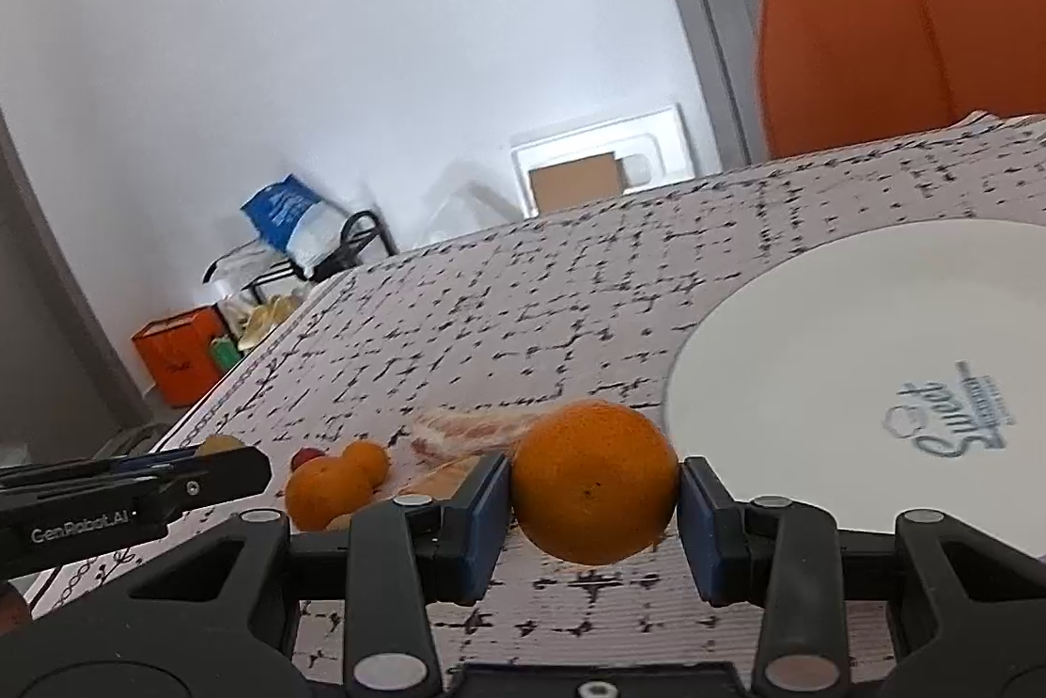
- Looking at the picture, what's the actual width of the orange @ column 590, row 472? (Unit: cm) Number only.
= 2.9
- Of the two, the orange @ column 590, row 472 and the white plate, which one is farther back?
= white plate
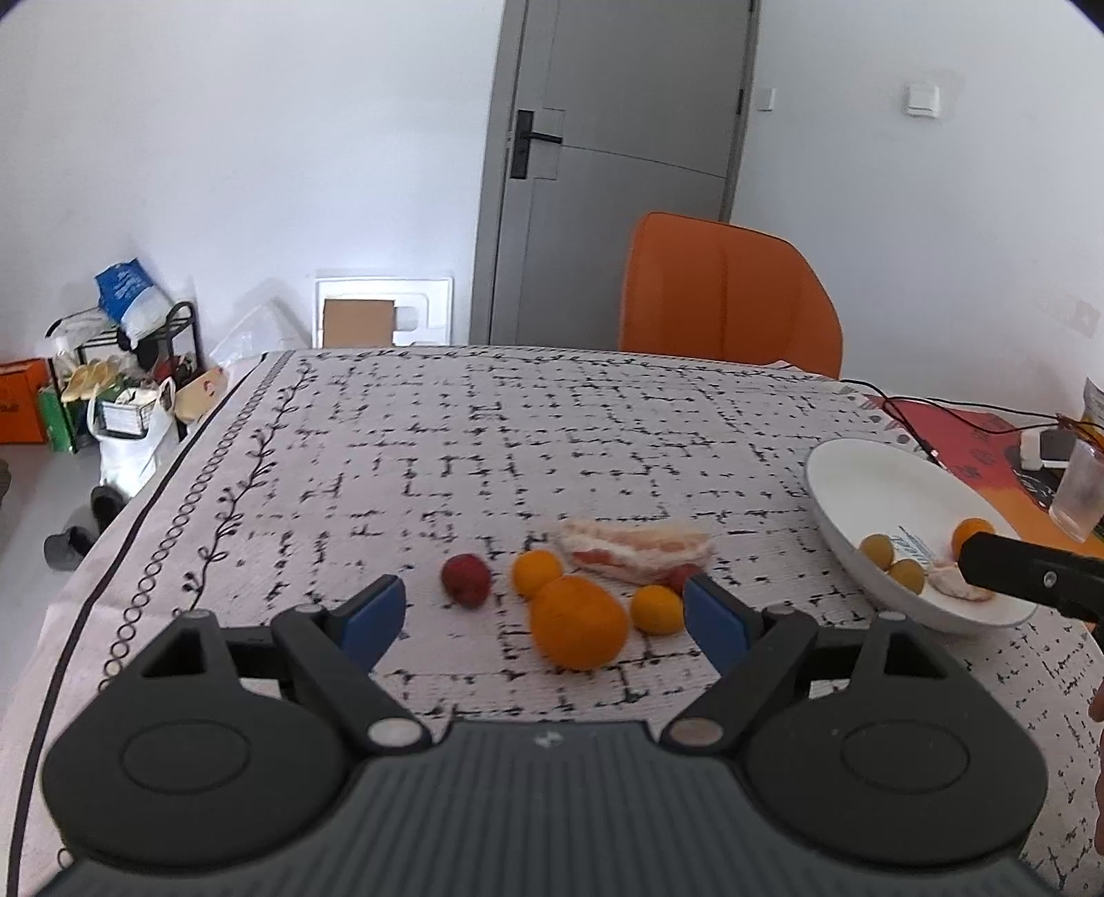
- Looking at the picture, what's the actual width of the small red fruit @ column 466, row 577? (Unit: cm) Number only.
= 2.5
- Of the two, the white plate and the small red fruit @ column 466, row 577, which one is farther back?
= white plate
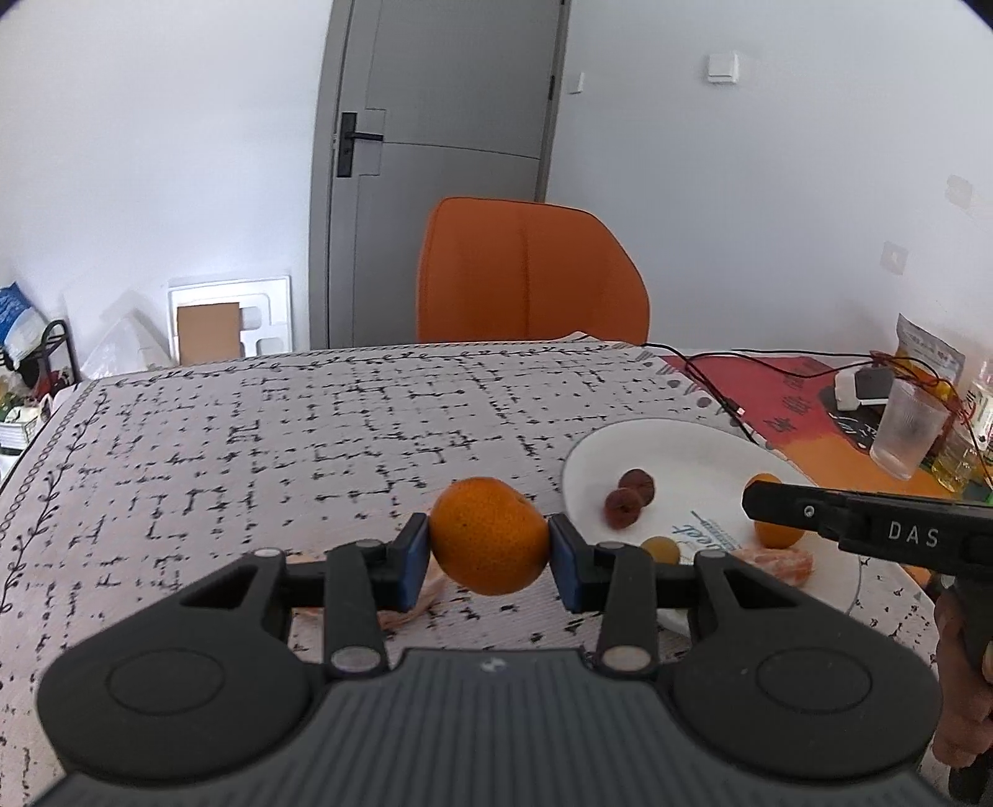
- Looking at the picture, what's the actual width of the big orange @ column 488, row 533? (Unit: cm) Number only.
= 3.8
- Of the two, the smaller orange @ column 770, row 536 and the big orange @ column 488, row 533, which one is farther back?
= smaller orange
